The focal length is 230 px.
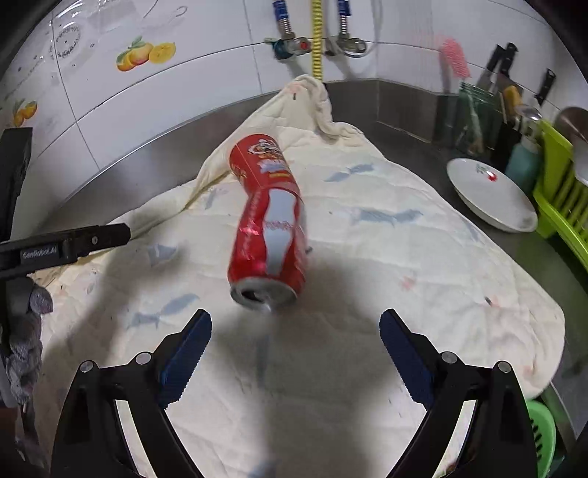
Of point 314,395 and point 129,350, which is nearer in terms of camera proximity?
point 314,395

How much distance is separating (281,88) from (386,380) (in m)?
0.47

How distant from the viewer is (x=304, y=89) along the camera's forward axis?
314mm

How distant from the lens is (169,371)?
0.07 metres

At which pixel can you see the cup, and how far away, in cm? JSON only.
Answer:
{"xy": [261, 158], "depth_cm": 25.5}

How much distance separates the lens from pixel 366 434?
0.12 meters

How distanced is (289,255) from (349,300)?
0.07m

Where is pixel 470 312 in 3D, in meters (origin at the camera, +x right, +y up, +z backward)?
(0.170, -0.060, -0.162)

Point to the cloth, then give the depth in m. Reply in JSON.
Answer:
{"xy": [404, 257], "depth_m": 0.214}

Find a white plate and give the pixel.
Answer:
[491, 195]

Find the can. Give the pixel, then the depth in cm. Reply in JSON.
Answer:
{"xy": [270, 239], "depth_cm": 17.4}

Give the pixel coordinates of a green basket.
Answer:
(540,430)

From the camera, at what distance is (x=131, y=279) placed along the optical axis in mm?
245

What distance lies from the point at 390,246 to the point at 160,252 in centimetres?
28.5

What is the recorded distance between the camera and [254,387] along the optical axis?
155 mm

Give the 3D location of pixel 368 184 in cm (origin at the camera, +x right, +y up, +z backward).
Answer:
(10.7, 9.4, -29.9)

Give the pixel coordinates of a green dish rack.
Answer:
(562,199)

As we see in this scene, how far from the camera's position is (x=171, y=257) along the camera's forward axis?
25.9 cm

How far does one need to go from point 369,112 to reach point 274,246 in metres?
0.50

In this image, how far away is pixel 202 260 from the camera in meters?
0.25

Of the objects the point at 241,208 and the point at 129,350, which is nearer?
the point at 129,350

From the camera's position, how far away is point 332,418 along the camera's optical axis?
133mm

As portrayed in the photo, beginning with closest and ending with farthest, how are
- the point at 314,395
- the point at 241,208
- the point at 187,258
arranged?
the point at 314,395 < the point at 187,258 < the point at 241,208
